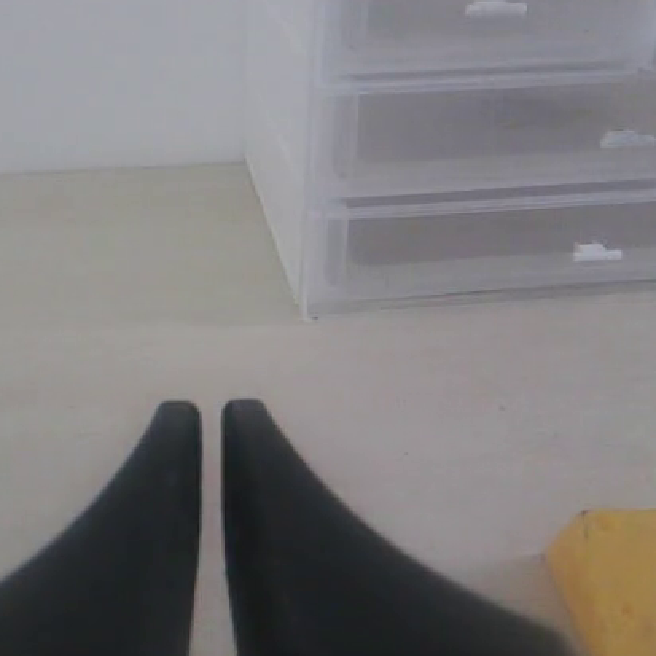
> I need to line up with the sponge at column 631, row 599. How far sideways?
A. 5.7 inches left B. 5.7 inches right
B
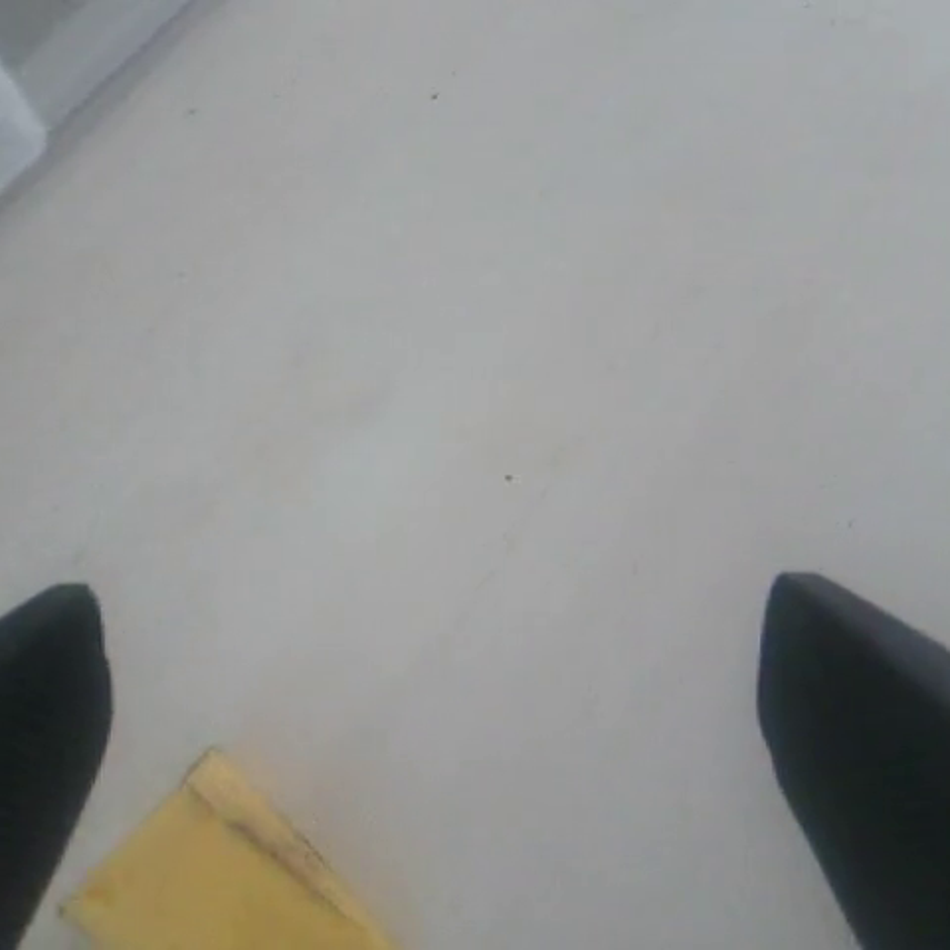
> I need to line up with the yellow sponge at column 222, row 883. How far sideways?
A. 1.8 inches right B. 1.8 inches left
B
